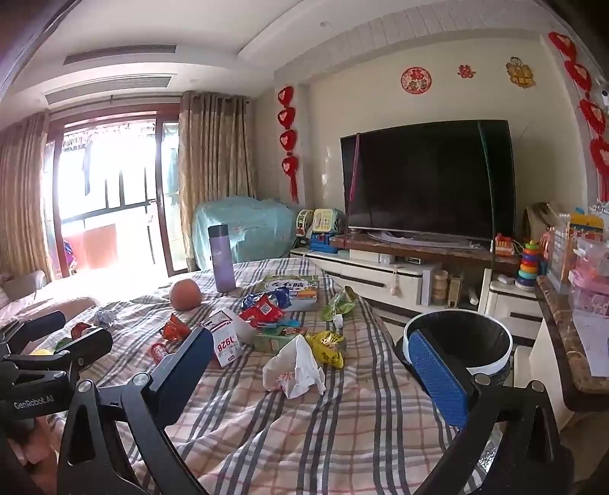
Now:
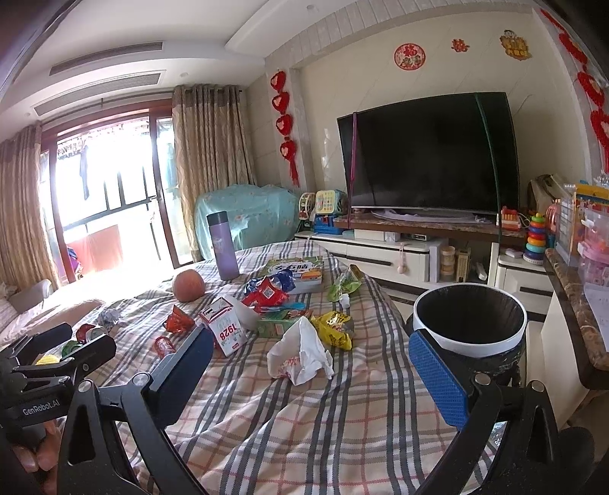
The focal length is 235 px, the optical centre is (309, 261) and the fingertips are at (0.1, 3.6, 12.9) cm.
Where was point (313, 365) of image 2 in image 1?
[307, 380]
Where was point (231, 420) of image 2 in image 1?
[226, 428]
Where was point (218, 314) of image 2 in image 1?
[217, 326]
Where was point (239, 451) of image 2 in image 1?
[234, 458]
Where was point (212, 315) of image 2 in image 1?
[212, 327]
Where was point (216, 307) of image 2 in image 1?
[215, 320]
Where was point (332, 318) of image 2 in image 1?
[327, 337]
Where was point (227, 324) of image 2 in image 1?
[225, 337]
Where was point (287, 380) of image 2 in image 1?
[281, 393]
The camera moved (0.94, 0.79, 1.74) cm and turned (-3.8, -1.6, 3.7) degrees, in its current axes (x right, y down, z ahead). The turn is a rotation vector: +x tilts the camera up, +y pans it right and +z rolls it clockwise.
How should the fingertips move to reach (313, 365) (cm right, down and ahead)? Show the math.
Same point in image 1: (307, 380)
Lens distortion: small
Corrected for the turn = (307, 380) rotated by (3.8, 1.6, -3.7) degrees = (320, 361)
Shift in x = 320 - 313 = 7 px, too small to triangulate
Estimated depth: about 25.7 cm
Right of the camera: about 0.5 cm
Down from the camera: about 12.2 cm
Offset = (right, down, depth) - fingertips = (0.5, 12.2, 25.7) - (0.1, 3.6, 12.9) = (0.4, 8.6, 12.8) cm
Between the fingers? no
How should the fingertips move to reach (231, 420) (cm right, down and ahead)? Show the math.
Same point in image 1: (226, 428)
Lens distortion: large, but it mostly cancels out here
Corrected for the turn = (226, 428) rotated by (3.8, 1.6, -3.7) degrees = (247, 409)
Shift in x = 247 - 231 = 16 px
Pixels from centre = 247 - 309 = -62 px
Depth = (focal length * move right - pixels from centre * move ahead) / shift = (235 * 0.94 - (-62) * 1.74) / 16 = (220.9 - (-107.88)) / 16 = 328.78 / 16 = 20.5 cm
Right of the camera: about -8.7 cm
Down from the camera: about 17.6 cm
Offset = (right, down, depth) - fingertips = (-8.7, 17.6, 20.5) - (0.1, 3.6, 12.9) = (-8.8, 14.0, 7.6) cm
Between the fingers? no
